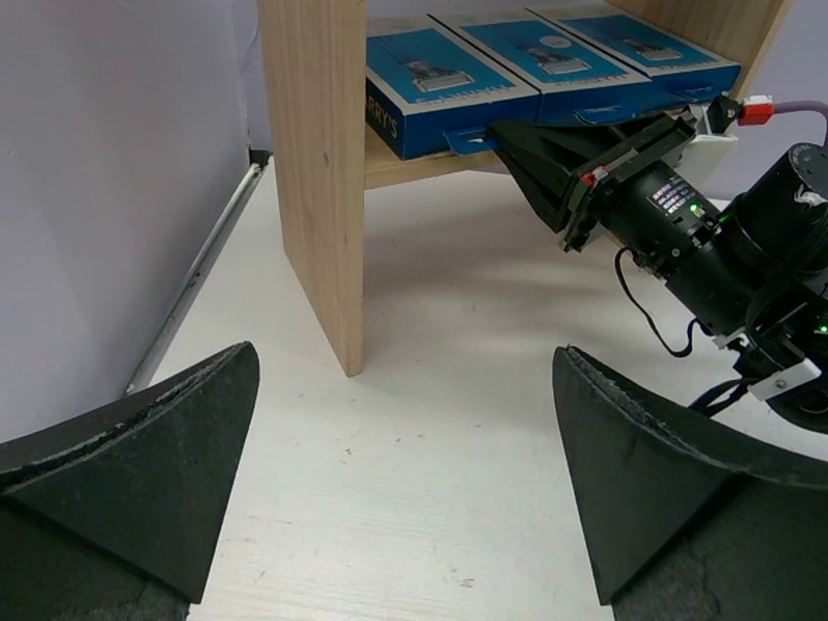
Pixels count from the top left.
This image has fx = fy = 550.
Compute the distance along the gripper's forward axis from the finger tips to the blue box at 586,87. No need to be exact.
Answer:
Approx. 0.30 m.
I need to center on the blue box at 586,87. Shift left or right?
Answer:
Right.
